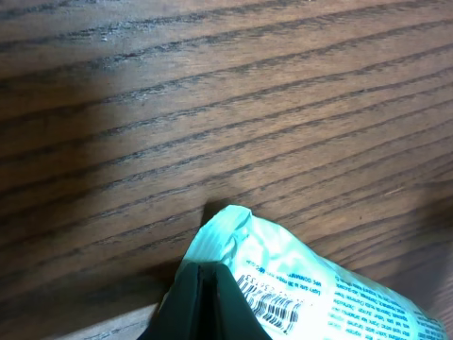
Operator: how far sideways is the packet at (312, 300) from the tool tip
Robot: right 3.5 cm
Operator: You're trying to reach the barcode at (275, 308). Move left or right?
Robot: right
